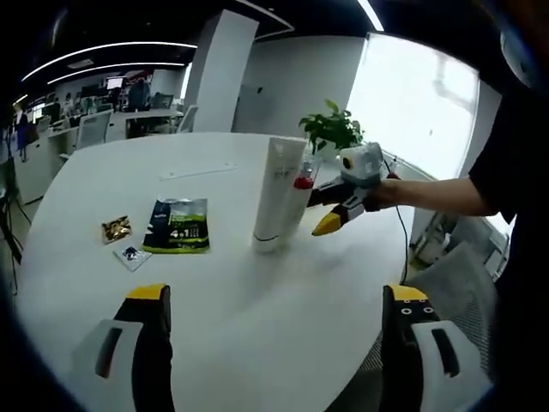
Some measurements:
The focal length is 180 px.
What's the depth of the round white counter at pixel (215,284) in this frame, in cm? It's about 22.3 centimetres away.
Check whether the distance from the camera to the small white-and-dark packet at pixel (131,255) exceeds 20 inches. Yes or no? no
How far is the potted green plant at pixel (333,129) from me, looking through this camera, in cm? 90.1 centimetres.
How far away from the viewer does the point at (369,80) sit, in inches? I'd estimate 72.3 inches.
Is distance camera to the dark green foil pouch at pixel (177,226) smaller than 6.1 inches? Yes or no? no
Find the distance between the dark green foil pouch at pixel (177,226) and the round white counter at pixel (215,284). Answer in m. They're about 0.137 metres apart.
